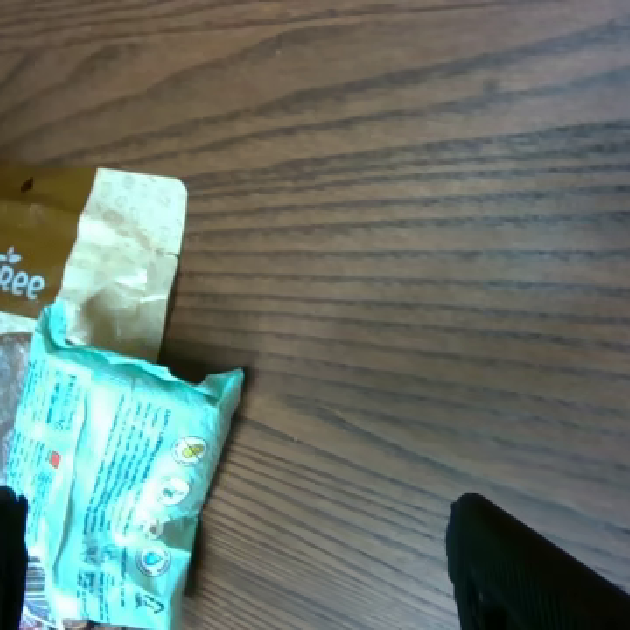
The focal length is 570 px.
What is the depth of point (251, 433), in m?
0.207
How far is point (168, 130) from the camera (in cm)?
20.9
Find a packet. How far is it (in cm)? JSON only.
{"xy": [121, 427], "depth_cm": 18.7}
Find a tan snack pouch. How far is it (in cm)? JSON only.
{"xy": [23, 237], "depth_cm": 23.0}
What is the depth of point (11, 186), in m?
0.242
